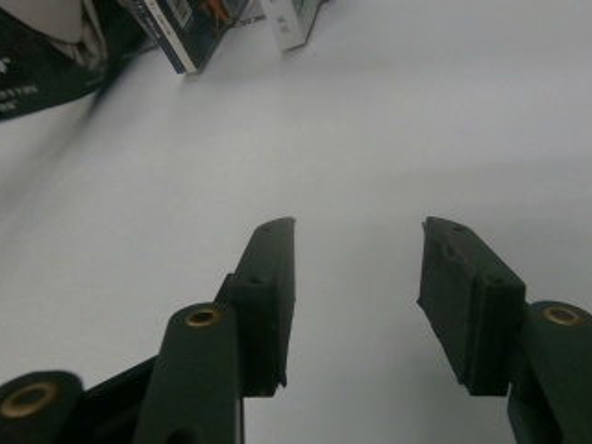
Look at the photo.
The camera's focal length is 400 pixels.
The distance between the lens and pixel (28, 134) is 0.350 meters.
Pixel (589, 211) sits 0.124 meters from the camera.
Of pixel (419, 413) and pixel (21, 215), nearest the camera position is pixel (419, 413).
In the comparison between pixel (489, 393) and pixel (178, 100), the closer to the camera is pixel (489, 393).
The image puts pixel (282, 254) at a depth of 0.085 meters.
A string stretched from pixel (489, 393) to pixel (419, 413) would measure 0.048 meters.
